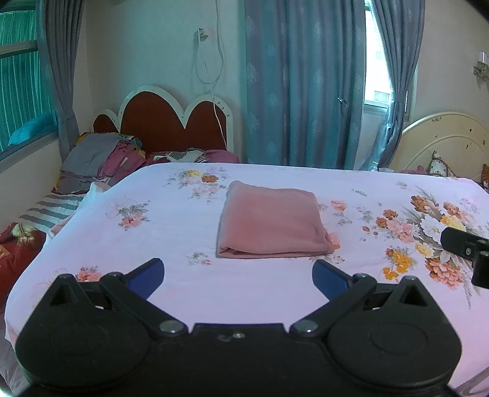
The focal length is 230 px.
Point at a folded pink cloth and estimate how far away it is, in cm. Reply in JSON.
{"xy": [271, 224], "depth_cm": 52.9}
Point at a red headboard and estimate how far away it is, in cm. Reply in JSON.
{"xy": [171, 121], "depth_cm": 166.7}
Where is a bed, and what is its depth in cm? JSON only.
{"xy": [152, 232], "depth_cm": 51.2}
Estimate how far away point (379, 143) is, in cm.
146.3
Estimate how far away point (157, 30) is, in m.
1.348
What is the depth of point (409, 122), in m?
1.382
